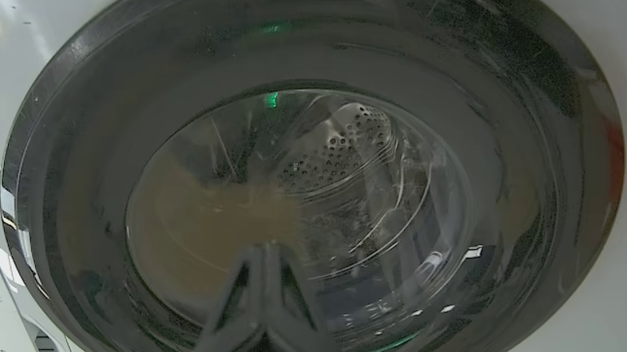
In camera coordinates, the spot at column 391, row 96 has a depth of 35 centimeters.
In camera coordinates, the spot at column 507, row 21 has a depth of 30 centimeters.
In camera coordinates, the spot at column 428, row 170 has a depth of 43 centimeters.
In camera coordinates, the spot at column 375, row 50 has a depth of 32 centimeters.
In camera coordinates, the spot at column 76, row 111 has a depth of 30 centimeters.
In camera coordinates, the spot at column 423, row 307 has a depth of 50 centimeters.
